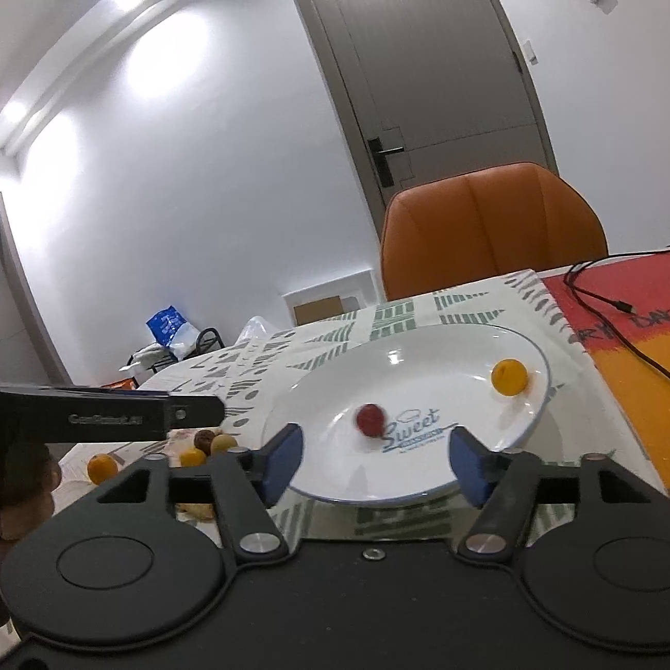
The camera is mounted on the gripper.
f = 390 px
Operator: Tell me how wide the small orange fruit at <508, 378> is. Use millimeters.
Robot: 28mm
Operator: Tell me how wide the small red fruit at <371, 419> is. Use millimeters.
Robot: 25mm
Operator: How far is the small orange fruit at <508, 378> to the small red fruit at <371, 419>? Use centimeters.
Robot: 10.4cm
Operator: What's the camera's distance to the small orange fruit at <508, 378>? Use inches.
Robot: 9.7in
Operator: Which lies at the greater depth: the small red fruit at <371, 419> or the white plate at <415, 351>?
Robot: The white plate
